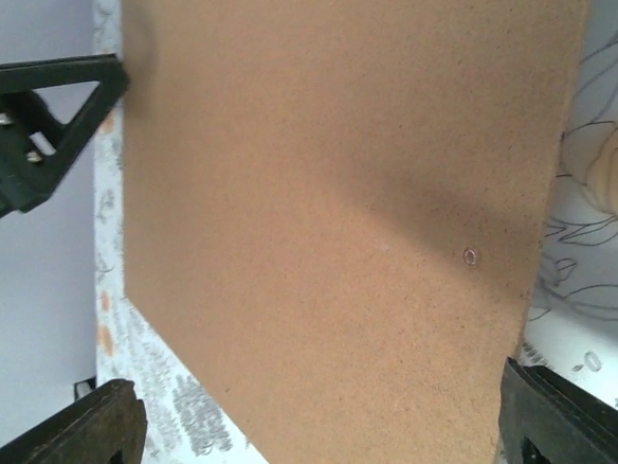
Q1. the surface at column 527, row 381 further from lens than the surface at column 279, row 213
A1. Nope.

Q2. How far into the scene is the surface at column 374, row 157, counting from the camera? Report lengths in inches. Leave out the unit.
A2. 6.1

Q3. How far are the surface at column 47, row 17 and the surface at column 374, row 157 from each other? Report lengths in inches. Leave out the unit.
A3. 14.4

